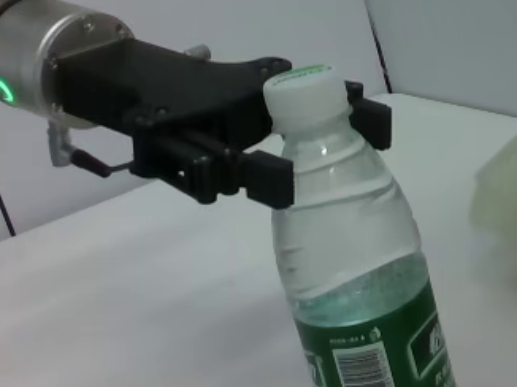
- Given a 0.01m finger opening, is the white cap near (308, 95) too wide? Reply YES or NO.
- YES
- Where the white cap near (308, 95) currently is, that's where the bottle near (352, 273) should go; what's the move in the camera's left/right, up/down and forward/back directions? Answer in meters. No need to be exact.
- left by 0.02m, then up by 0.07m, then back by 0.01m
